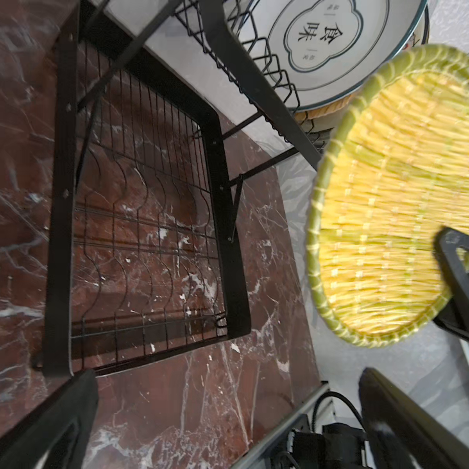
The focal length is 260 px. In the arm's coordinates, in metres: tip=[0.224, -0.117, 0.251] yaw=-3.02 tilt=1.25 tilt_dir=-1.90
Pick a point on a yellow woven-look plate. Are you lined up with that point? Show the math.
Yellow woven-look plate: pixel (403, 194)
Going straight down, the gripper lands at: (0, 396)
Gap right in the picture: about 0.095 m
Gap up in the picture: about 0.105 m
Picture right, in the arm's axes = (cos(yaw), sin(yaw)) = (cos(-3.02), sin(-3.02)) = (-0.993, -0.121)
Picture up, in the arm's axes = (-sin(yaw), cos(yaw)) = (0.121, -0.993)
Move = gap right * picture right + gap up * picture up = 0.095 * (-0.993, -0.121) + 0.105 * (0.121, -0.993) = (-0.082, -0.116) m
Target = tip + move = (0.224, -0.117) + (-0.082, -0.116) = (0.142, -0.233) m
Distance to move = sqrt((-0.082)^2 + (-0.116)^2) = 0.142 m
Lined up (within 0.02 m)? 0.142 >= 0.02, so no
